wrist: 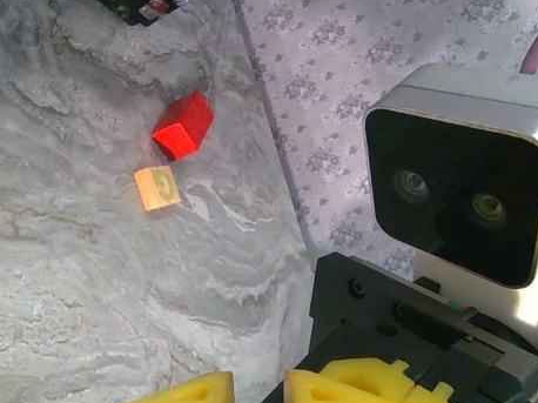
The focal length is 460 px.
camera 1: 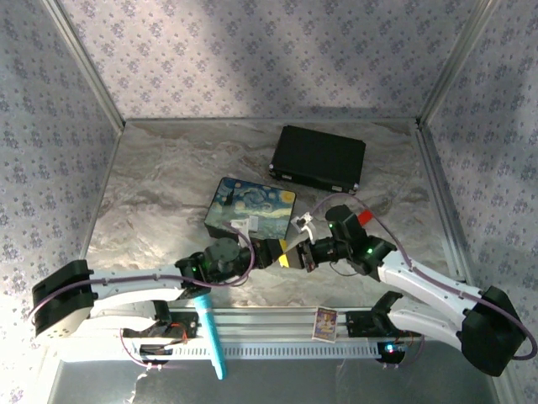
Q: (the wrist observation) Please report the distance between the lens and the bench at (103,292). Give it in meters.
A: around 0.286 m
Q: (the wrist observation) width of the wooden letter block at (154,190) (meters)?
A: around 0.030 m
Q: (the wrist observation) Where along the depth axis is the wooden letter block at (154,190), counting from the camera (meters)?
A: around 0.340 m
